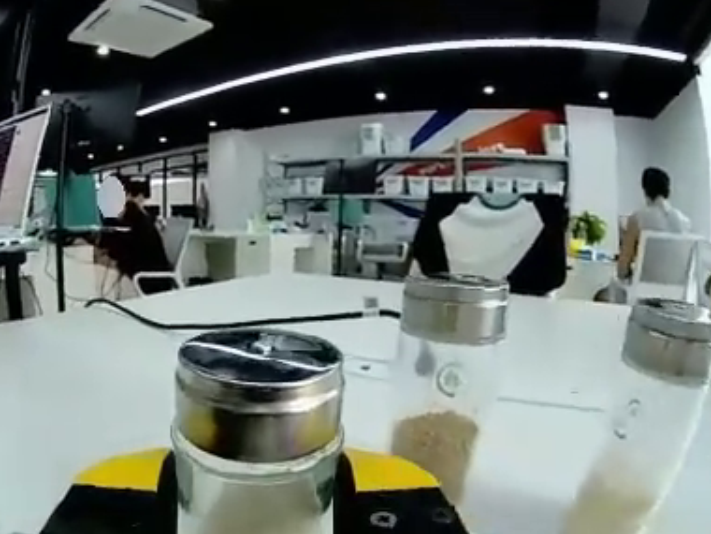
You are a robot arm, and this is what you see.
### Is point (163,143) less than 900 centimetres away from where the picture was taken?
yes

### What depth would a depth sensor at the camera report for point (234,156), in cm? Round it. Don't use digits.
five hundred twenty-two centimetres

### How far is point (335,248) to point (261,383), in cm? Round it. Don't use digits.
four hundred fifteen centimetres

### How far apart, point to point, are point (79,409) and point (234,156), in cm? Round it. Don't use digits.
five hundred forty-five centimetres

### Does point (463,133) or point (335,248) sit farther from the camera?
point (463,133)

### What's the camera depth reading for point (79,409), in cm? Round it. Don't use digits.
twenty-four centimetres

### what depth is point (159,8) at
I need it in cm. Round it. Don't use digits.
two hundred eighteen centimetres

